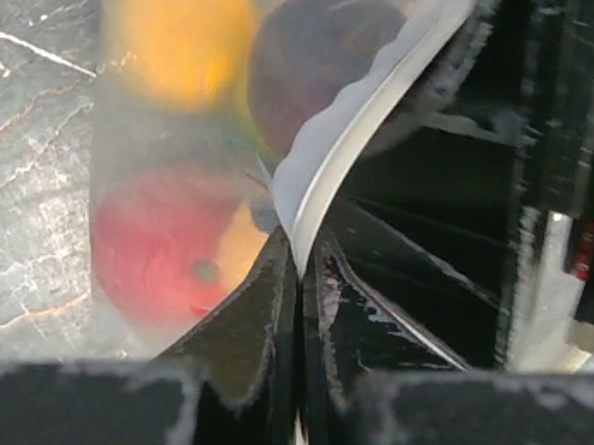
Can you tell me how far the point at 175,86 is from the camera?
348 mm

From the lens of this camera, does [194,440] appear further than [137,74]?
No

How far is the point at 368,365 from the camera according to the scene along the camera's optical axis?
0.254 ft

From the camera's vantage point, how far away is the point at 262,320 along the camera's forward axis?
93 millimetres

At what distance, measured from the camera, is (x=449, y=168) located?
137 millimetres

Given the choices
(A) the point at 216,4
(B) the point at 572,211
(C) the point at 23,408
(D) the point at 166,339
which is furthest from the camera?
(D) the point at 166,339

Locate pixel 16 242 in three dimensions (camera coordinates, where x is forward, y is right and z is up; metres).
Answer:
(0.361, -0.149, -0.010)

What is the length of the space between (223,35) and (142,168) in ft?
0.275

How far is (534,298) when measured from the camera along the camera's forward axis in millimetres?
128

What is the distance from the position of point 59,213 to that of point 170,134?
2.87 inches

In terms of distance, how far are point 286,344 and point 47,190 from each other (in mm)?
303

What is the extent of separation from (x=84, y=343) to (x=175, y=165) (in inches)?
4.38

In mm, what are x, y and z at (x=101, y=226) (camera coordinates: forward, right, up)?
(366, -105, -2)

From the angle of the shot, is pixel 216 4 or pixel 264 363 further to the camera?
pixel 216 4

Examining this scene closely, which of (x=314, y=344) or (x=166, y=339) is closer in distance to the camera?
(x=314, y=344)

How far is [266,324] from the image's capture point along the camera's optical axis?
9.2 centimetres

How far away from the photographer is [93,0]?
0.340m

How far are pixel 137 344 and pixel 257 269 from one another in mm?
287

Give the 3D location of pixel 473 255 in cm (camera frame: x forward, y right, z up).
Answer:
(14.2, 3.7, -0.7)

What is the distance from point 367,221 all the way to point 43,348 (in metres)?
0.277

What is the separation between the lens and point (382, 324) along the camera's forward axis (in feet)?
0.301

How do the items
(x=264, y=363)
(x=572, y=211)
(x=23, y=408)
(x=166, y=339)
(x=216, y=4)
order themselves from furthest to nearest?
(x=166, y=339)
(x=216, y=4)
(x=572, y=211)
(x=264, y=363)
(x=23, y=408)

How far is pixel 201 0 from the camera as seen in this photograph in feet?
1.115
